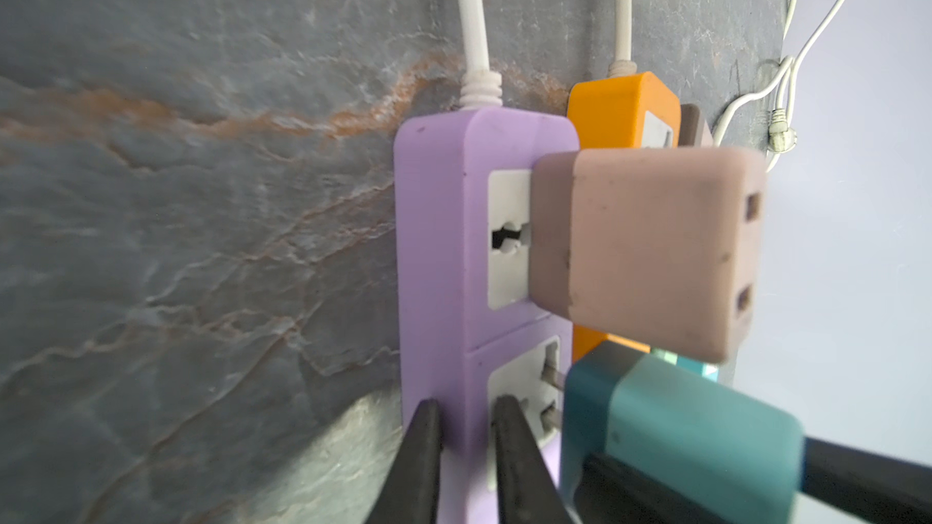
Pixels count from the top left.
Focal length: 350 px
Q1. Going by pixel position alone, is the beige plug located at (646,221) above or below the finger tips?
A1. In the image, the beige plug located at (646,221) is above the finger tips.

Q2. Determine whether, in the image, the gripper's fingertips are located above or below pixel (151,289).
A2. In the image, the gripper's fingertips are below pixel (151,289).

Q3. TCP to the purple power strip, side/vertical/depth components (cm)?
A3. In gripper coordinates, the offset from the fingertips to the purple power strip is 0.1 cm right, 2.6 cm up and 0.2 cm forward.

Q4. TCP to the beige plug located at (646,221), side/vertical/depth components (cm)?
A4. The fingertips will meet the beige plug located at (646,221) after a gripper-frame move of 3.8 cm right, 5.6 cm up and 0.1 cm forward.

